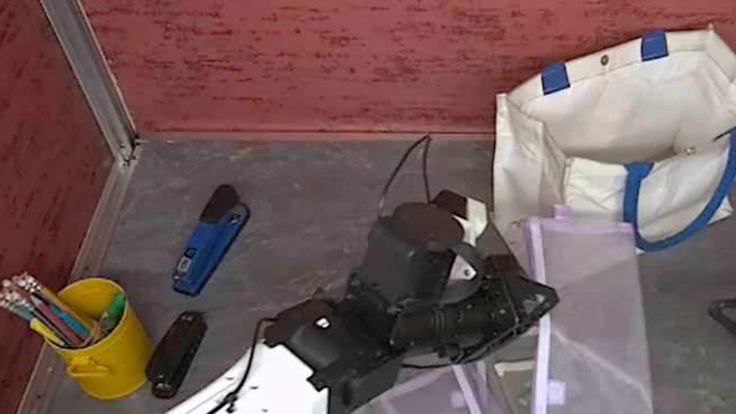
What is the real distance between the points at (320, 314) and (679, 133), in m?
0.73
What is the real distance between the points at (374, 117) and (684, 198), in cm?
48.8
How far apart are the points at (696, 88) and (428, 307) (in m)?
0.61
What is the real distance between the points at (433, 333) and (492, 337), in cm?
6.4
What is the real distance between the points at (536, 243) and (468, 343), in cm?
14.9
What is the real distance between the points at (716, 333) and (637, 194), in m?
0.24
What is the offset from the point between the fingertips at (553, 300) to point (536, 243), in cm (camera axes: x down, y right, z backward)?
-5.3, -1.4, -2.2
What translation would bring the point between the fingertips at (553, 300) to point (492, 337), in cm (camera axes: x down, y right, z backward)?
2.3, -6.0, 8.0
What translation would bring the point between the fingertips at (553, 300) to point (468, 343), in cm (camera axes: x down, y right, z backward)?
2.6, -7.9, 8.6
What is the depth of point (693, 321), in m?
1.03
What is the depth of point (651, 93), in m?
1.07
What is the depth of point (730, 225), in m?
1.14
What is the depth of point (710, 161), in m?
1.01
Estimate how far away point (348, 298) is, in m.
0.61
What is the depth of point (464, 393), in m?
0.91
